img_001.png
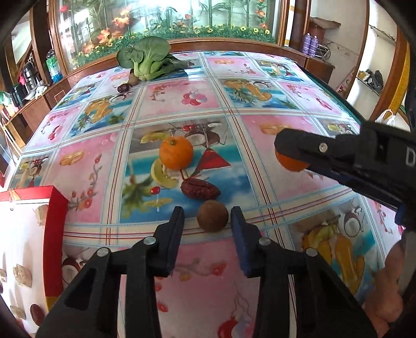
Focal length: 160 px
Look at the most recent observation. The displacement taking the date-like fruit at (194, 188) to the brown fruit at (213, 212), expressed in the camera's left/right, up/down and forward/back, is 0.014 m to the right, 0.015 m down and 0.017 m back.
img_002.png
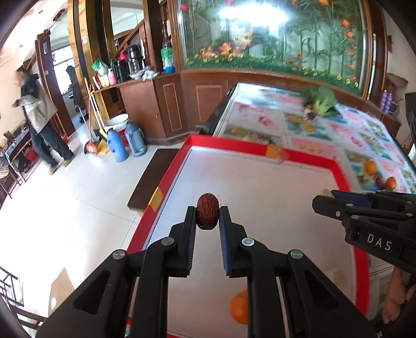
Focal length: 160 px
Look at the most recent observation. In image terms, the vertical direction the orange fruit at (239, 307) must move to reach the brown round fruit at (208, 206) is up.
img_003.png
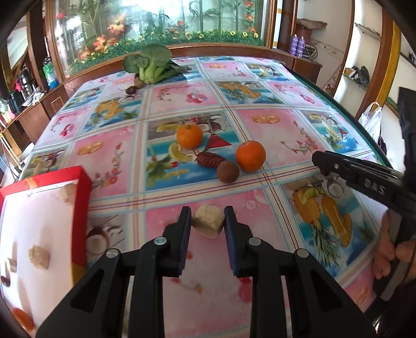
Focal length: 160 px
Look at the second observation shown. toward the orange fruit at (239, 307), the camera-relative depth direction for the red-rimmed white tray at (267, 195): closer
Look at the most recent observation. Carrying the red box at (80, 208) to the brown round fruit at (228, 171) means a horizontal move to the right in the frame.
